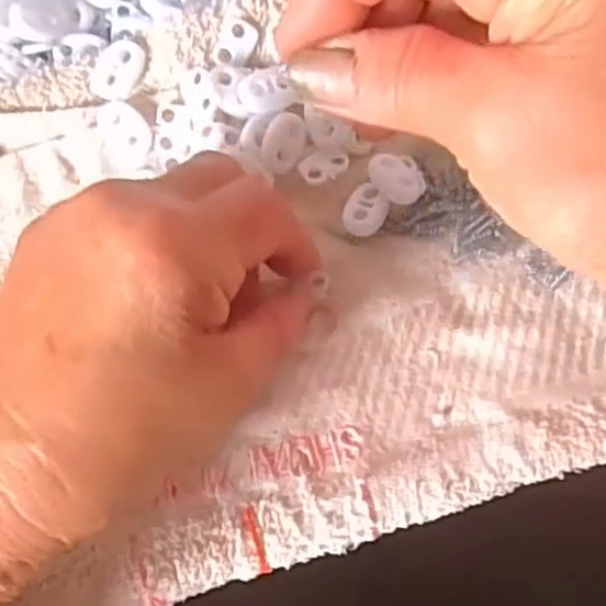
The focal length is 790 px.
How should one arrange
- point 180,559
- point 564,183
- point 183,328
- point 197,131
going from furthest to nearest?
point 197,131, point 180,559, point 183,328, point 564,183

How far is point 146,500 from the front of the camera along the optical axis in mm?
254

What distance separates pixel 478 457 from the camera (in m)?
0.251

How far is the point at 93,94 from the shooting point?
30.7 cm

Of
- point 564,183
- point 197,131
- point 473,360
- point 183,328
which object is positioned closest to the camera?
point 564,183

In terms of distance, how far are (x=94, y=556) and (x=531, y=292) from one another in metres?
0.170

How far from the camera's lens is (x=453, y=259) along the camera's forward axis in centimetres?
28.1

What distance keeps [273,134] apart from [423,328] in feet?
0.292

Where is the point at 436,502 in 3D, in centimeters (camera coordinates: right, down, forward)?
(4.2, 6.3, 24.7)

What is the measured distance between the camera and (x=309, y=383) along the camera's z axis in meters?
0.266

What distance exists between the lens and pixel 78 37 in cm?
32.1

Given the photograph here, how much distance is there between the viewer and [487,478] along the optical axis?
0.249 m

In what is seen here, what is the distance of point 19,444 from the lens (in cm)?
18.9

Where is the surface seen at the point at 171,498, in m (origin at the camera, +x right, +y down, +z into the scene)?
(-0.042, 0.064, 0.254)

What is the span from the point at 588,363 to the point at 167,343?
5.77 inches

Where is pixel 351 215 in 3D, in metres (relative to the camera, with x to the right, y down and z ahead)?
(0.018, -0.031, 0.284)

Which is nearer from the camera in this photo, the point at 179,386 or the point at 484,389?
the point at 179,386

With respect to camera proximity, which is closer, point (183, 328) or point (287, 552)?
point (183, 328)

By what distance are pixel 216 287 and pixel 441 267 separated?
106mm

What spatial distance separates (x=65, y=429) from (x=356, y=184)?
14.6cm

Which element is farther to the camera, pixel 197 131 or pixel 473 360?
pixel 197 131

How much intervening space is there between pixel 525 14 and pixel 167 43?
177 millimetres

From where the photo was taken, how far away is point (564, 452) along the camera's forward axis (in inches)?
9.89
